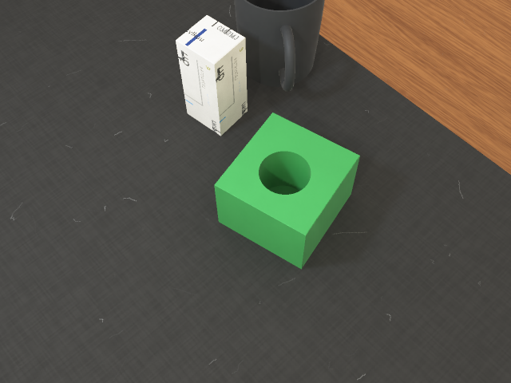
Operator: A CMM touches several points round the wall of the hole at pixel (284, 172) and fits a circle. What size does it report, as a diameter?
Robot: 4 centimetres
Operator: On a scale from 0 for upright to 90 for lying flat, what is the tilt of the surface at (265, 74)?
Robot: 4 deg
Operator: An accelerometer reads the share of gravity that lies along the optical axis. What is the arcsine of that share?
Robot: 58 deg
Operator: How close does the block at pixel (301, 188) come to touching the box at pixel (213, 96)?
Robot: 5 centimetres
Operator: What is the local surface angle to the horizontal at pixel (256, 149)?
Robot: 0 deg
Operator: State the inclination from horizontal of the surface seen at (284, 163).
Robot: 90 deg
